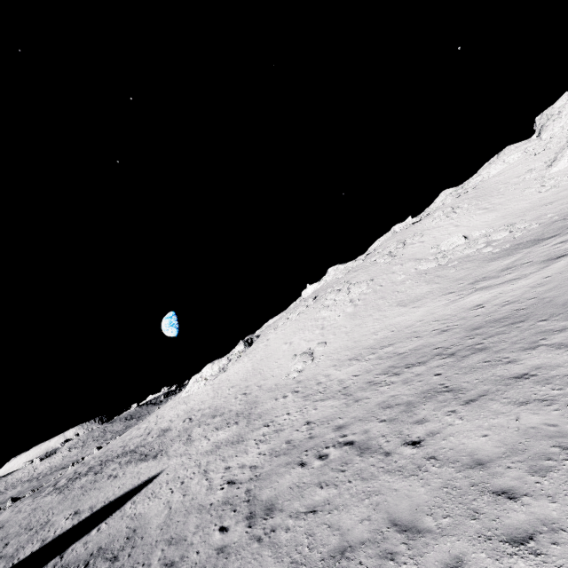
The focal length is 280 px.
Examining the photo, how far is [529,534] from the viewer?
5223 mm

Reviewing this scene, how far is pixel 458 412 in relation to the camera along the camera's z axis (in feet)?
31.4

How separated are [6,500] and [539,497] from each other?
120m

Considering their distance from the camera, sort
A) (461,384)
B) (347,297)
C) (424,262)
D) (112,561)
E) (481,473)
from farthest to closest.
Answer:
1. (347,297)
2. (424,262)
3. (112,561)
4. (461,384)
5. (481,473)

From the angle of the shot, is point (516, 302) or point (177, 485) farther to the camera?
point (177, 485)

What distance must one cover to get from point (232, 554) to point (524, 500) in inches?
337

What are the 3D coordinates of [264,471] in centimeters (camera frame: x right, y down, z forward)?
(-96, 899, 1360)

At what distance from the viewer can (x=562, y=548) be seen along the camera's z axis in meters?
4.80

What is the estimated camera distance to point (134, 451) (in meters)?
30.7

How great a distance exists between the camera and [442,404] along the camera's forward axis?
34.3 ft

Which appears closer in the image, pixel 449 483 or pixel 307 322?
pixel 449 483

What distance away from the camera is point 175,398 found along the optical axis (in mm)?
52781

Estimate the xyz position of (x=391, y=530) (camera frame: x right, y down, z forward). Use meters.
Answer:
(2.59, 5.92, 6.82)

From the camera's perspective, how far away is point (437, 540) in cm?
600

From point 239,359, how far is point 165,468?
23.1 metres

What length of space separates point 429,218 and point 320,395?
128ft

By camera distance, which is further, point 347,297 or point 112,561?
point 347,297

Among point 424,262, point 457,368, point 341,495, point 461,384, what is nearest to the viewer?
point 341,495

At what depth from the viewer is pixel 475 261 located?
26.3m

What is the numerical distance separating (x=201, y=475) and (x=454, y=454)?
15434 mm

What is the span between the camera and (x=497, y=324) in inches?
547

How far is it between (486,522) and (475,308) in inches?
561

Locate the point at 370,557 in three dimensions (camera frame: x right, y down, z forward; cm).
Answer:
(197, 625, 648)
